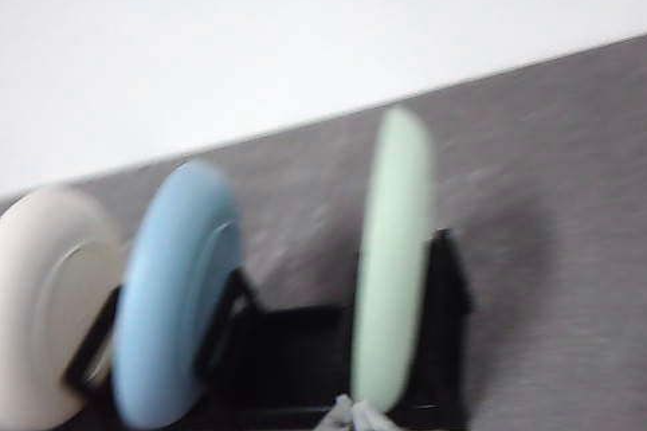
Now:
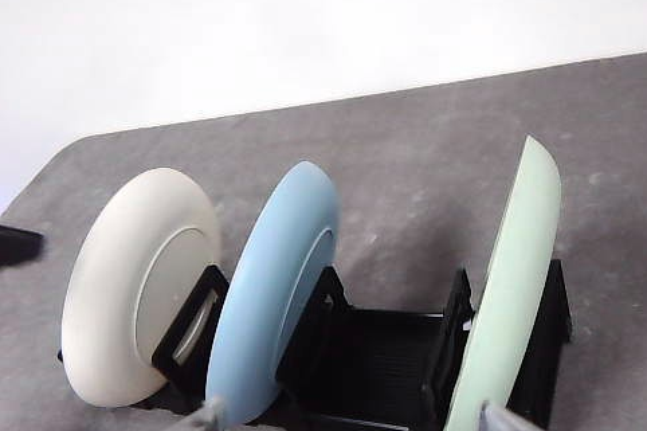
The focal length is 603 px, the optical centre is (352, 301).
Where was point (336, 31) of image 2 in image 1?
[228, 73]
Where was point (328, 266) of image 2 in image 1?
[235, 269]
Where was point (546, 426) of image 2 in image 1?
[458, 383]
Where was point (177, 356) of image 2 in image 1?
[91, 378]
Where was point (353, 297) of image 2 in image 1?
[268, 303]
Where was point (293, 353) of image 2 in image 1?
[210, 350]
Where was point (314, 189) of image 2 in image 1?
[214, 183]
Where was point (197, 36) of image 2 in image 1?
[93, 88]
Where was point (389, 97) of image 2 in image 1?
[286, 130]
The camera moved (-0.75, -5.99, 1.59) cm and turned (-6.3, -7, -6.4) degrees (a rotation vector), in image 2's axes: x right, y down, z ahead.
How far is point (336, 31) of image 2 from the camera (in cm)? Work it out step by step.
Same point in image 1: (228, 73)
Lens distortion: small
Corrected for the turn = (228, 73) rotated by (6.3, 7, 6.4) degrees = (330, -11)
Disparity in y = -11 - 31 = -42 px
Pixels from centre = -11 - 301 = -312 px
Depth = (focal length · move down - pixels from centre · move ahead) / disparity = (603 · (-5.99) - (-312) · 1.59) / (-42) = (-3611.97 - (-496.08)) / (-42) = -3115.89 / (-42) = 74.2 cm
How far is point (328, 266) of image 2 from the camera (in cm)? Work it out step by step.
Same point in image 1: (235, 269)
Lens distortion: small
Corrected for the turn = (235, 269) rotated by (6.3, 7, 6.4) degrees = (317, 194)
Disparity in y = 194 - 266 = -72 px
Pixels from centre = 194 - 301 = -107 px
Depth = (focal length · move down - pixels from centre · move ahead) / disparity = (603 · (-5.99) - (-107) · 1.59) / (-72) = (-3611.97 - (-170.13)) / (-72) = -3441.84 / (-72) = 47.8 cm
